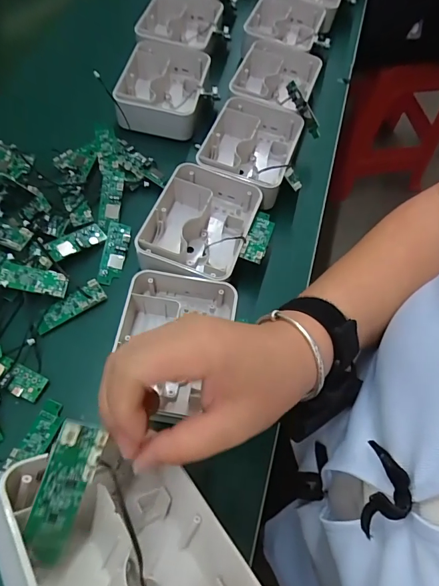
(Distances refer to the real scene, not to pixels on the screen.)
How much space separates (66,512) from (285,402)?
5.14 inches

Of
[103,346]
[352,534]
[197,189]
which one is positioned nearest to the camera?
[352,534]

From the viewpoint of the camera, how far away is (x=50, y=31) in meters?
1.07

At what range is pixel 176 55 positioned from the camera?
0.53 metres

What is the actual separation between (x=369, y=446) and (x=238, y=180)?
0.967ft

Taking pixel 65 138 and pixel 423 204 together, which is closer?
pixel 423 204

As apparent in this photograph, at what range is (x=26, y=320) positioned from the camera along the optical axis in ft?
1.24

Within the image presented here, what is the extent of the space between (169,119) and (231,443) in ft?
1.29

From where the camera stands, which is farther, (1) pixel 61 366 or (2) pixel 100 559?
(1) pixel 61 366

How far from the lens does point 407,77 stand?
105.8 cm

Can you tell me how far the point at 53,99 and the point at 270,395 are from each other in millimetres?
1362

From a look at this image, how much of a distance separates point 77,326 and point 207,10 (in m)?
0.52

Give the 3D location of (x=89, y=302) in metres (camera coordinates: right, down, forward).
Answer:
(-0.127, 0.009, 0.387)

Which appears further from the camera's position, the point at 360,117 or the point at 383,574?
the point at 360,117

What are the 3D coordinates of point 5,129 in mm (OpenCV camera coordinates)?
(-721, -552, 1353)

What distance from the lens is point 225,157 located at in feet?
1.77

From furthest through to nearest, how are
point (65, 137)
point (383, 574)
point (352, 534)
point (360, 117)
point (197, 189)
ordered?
1. point (65, 137)
2. point (360, 117)
3. point (197, 189)
4. point (352, 534)
5. point (383, 574)

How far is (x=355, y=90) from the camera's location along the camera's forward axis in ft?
3.38

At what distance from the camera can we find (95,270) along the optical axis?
1.334 ft

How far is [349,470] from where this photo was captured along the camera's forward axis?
0.25 m

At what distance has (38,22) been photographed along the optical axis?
1.05m

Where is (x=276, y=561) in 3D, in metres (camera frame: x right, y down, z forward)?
(0.055, 0.258, 0.378)

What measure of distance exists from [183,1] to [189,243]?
0.41 metres
